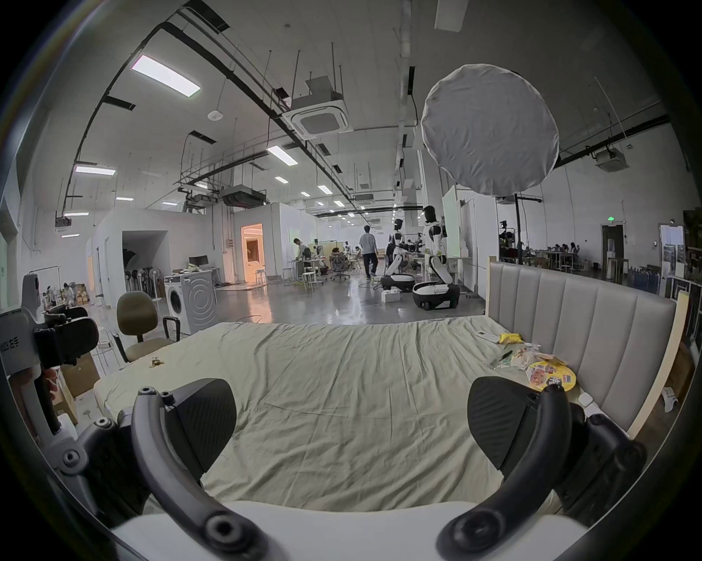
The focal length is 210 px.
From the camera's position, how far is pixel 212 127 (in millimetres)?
4177

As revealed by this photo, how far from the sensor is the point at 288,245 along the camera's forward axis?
7462mm

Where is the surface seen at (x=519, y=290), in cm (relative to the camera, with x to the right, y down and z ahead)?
(80.4, 4.7, 77.7)

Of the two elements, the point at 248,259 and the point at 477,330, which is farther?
the point at 248,259

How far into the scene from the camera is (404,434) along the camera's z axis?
42.4 centimetres

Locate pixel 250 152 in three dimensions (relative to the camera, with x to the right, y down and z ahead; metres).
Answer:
(-3.463, -4.411, 5.676)

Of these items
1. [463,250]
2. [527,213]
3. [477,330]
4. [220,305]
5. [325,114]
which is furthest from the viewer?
[527,213]

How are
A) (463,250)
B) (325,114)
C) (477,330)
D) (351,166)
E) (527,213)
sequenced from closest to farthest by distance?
(477,330), (325,114), (463,250), (527,213), (351,166)

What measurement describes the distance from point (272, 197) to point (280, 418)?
8.477 metres

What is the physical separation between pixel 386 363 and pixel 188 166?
9150mm

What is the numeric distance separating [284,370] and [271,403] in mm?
204

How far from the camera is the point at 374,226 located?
7.382m

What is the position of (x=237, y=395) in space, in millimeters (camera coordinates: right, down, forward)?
(-396, 400, 579)

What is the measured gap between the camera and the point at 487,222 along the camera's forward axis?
2523 millimetres

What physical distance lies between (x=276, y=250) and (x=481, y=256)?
257.47 inches

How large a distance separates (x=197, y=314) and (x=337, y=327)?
92.24 inches

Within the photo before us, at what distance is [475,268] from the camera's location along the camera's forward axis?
130.62 inches

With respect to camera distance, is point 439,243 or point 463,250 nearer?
point 439,243

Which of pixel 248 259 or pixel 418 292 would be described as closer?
pixel 418 292

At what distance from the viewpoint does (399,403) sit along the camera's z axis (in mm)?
549

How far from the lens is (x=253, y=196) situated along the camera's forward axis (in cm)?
652.6

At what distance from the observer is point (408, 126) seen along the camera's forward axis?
17.081ft

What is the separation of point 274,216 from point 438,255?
6272 millimetres
